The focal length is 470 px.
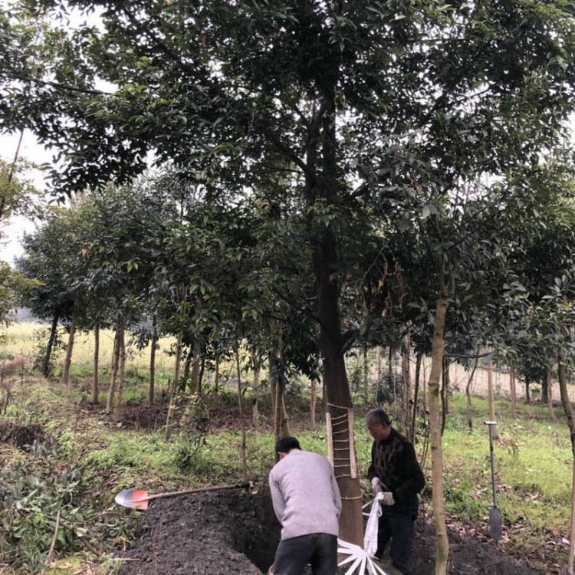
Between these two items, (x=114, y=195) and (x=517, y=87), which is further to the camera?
(x=114, y=195)

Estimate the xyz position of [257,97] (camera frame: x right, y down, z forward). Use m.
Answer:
(-0.26, -1.63, 4.00)

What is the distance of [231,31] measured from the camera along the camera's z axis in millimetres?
3400

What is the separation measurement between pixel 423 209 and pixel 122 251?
2423 mm

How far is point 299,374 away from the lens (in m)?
6.64

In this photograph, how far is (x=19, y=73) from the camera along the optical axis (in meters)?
4.23

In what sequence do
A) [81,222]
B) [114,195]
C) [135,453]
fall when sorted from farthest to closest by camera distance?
[81,222] > [114,195] > [135,453]

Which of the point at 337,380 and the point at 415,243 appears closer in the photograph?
the point at 415,243

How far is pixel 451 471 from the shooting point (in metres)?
7.51

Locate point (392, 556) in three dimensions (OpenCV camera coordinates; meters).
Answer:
(0.96, 2.45, 4.23)

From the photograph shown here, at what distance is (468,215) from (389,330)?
3.31 feet

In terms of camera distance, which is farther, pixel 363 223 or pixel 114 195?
pixel 114 195

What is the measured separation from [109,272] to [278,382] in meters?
3.45

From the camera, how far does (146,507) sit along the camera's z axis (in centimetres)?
436

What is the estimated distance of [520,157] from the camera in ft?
11.3

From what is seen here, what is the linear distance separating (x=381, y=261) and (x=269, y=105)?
1.73 m

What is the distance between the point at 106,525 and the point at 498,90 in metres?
5.22

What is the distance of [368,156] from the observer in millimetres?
3250

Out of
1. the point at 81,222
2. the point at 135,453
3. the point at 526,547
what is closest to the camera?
the point at 526,547

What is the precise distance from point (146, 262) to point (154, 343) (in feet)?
19.2

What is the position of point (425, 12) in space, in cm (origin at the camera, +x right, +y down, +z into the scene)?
(97, -194, 329)

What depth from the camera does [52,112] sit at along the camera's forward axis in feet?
14.2

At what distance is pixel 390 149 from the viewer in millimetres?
3025
